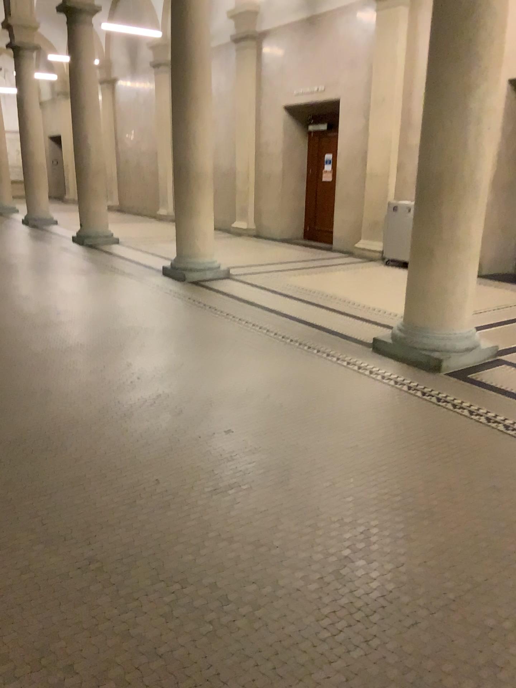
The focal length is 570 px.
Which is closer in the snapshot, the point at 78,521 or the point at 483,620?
the point at 483,620

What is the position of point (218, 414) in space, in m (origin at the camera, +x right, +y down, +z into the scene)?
(-0.24, 0.48, 3.51)

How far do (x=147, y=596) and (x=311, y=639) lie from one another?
59 cm

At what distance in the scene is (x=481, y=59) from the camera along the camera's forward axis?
398 cm

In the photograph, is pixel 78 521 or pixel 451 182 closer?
pixel 78 521

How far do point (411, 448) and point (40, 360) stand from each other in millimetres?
2815

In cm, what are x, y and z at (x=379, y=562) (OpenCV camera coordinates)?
(48, 88, 224)

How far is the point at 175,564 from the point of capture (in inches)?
86.3

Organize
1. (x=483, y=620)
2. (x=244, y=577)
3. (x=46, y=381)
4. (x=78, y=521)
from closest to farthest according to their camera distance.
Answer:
(x=483, y=620), (x=244, y=577), (x=78, y=521), (x=46, y=381)

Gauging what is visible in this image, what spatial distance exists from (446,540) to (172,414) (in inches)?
69.4

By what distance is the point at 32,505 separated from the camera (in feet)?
8.34

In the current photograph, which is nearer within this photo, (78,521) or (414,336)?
(78,521)

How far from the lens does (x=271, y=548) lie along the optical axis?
230cm

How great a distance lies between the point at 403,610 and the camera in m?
1.99

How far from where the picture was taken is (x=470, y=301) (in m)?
4.54

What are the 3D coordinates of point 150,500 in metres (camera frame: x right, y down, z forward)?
(-0.49, 0.75, 2.61)

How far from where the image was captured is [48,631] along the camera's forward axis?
187cm

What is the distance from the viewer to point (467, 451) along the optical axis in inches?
122

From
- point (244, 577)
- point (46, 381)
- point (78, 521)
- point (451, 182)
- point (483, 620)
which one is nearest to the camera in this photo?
point (483, 620)

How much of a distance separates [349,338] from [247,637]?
3.38 metres

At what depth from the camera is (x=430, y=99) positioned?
4.12 meters

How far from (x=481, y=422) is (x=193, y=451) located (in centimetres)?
176

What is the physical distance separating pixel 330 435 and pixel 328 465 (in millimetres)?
345
